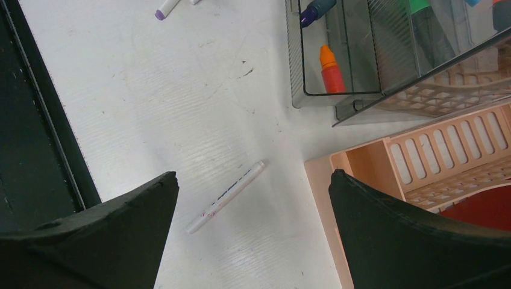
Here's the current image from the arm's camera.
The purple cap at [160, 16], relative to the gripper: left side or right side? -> left
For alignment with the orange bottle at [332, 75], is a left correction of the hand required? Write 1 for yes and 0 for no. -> 0
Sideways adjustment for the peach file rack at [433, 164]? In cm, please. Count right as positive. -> +25.2
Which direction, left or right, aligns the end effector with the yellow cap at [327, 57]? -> right
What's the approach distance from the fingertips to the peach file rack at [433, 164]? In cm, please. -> 13.2
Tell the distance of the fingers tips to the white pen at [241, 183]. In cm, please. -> 18.1
